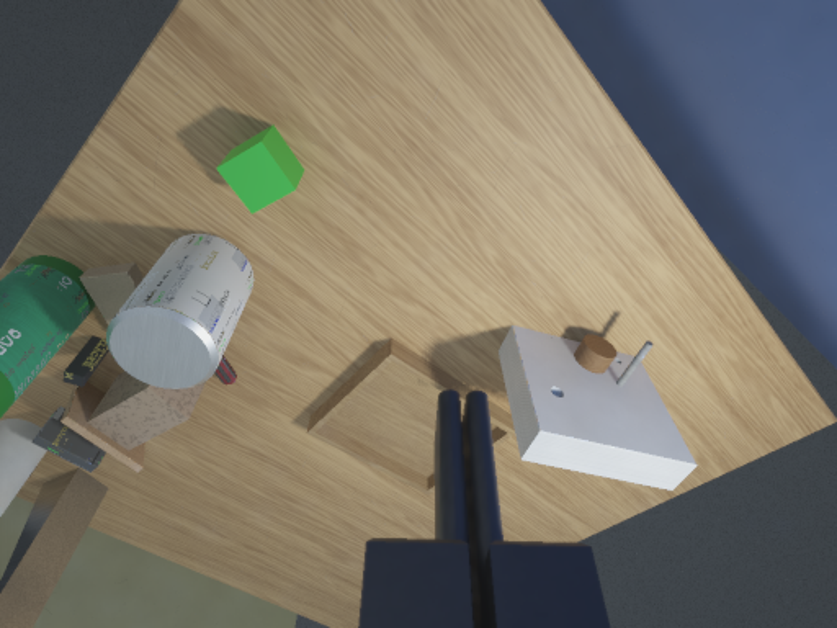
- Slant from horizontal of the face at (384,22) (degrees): 0
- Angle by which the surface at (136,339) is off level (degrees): 0
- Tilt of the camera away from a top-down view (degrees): 36
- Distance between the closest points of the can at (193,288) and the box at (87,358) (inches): 3.8
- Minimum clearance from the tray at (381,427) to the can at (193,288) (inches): 5.0
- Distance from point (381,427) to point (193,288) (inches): 10.4
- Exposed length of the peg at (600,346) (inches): 0.8
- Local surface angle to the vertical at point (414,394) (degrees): 90
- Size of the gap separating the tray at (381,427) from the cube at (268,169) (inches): 6.8
